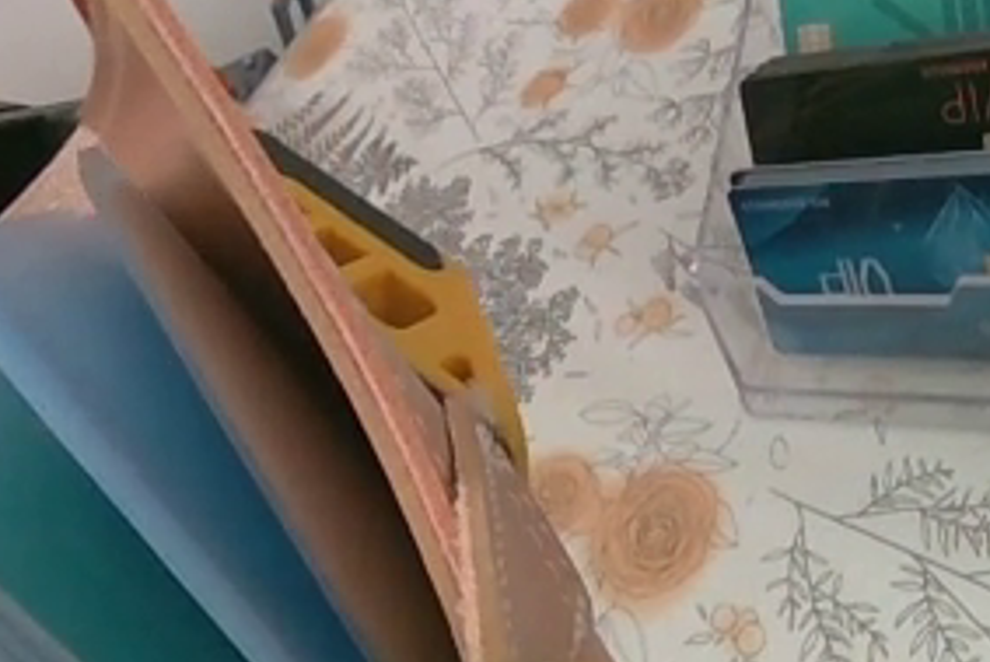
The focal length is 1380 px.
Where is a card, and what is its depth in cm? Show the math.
Location: (963, 92)
Edge pixels: (899, 52), (907, 153)
Size in the image = √((907 - 899)² + (153 - 52)²) = 101 px
Actual size ≈ 2.7 cm
Distance from the camera = focal length × actual size / size in the image = 1380 × 2.7 / 101 = 36.9 cm
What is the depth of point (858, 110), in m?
0.37
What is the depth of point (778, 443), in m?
0.40
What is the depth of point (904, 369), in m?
0.38
